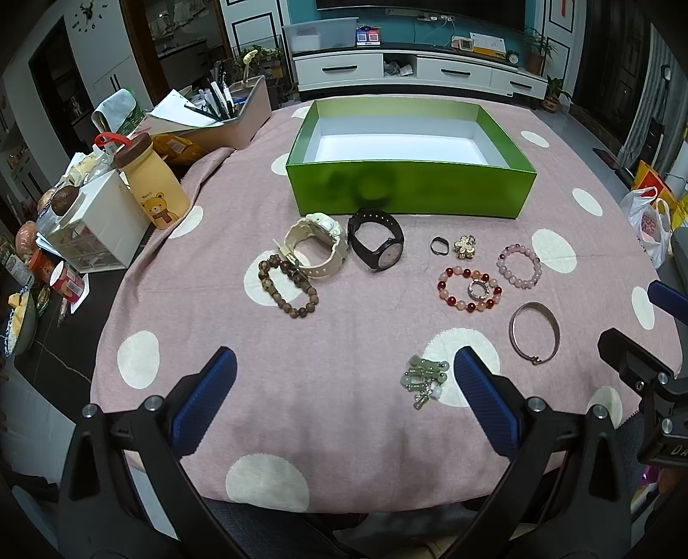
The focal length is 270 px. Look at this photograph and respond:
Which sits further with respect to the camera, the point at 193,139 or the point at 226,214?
the point at 193,139

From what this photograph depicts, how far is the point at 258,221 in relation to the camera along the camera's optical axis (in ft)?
1.024

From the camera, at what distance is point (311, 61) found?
4.393ft

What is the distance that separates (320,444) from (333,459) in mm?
16

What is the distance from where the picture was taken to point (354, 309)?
236 millimetres

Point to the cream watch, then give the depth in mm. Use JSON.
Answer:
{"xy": [316, 247], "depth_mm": 281}

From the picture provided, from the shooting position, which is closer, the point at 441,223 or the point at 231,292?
the point at 231,292

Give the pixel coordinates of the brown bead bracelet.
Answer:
[288,286]

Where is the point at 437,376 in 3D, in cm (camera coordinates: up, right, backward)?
(-8.2, 7.4, -18.8)

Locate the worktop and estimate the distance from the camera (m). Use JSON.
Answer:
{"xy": [344, 344], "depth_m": 0.219}

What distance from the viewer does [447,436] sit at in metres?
0.165

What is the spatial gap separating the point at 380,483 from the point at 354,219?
24.5 cm

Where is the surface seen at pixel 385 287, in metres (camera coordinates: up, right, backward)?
(-0.014, 0.039, -0.246)

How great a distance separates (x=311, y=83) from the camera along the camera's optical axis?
149.3cm

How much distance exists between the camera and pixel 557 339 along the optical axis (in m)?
0.192

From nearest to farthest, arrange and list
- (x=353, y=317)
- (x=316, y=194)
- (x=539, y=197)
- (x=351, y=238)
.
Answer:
(x=353, y=317) < (x=351, y=238) < (x=316, y=194) < (x=539, y=197)

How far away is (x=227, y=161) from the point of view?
16.14 inches

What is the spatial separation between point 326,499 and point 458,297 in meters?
0.211

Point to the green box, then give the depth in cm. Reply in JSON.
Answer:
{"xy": [411, 185], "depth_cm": 25.8}

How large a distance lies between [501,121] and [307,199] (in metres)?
0.504

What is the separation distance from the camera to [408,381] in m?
0.194
